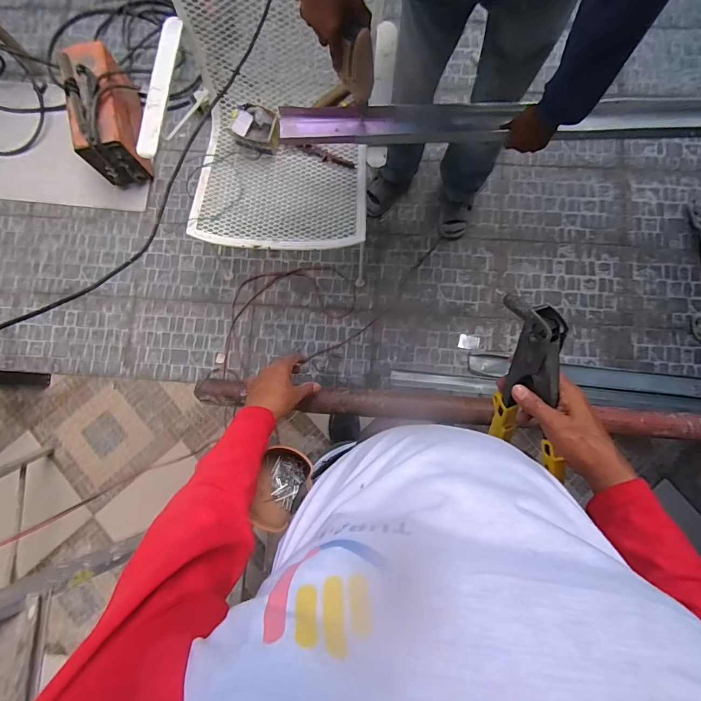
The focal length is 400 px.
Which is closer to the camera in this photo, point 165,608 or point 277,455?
point 165,608

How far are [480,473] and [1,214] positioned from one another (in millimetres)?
2202

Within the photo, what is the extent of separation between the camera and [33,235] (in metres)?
1.652

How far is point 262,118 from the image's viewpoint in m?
1.187

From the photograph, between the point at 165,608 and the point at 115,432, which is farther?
the point at 115,432

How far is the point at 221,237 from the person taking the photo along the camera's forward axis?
3.917ft

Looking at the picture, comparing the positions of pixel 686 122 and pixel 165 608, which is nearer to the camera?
pixel 165 608

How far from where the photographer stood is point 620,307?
1.516 meters

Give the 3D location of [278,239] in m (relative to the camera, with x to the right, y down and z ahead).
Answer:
(-0.216, -0.333, 1.192)

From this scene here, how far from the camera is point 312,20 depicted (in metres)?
0.724

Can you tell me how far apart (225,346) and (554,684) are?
1.497 metres

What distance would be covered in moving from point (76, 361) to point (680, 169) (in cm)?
250.3

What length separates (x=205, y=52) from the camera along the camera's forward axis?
110.0 cm

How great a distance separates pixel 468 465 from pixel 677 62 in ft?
7.232

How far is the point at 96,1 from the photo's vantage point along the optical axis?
1751 mm

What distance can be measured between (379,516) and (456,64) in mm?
1140

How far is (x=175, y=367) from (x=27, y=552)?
0.807m

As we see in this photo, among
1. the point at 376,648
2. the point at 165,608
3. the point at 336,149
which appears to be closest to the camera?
the point at 376,648

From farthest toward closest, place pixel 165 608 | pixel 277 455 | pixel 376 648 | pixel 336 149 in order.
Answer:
pixel 336 149, pixel 277 455, pixel 165 608, pixel 376 648

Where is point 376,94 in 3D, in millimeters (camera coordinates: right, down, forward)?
(67, -655, 1014)

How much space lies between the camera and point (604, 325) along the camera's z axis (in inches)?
59.73

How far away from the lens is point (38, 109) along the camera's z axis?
1675mm

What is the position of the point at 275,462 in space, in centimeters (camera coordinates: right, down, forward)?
(-11.8, 17.6, 62.5)
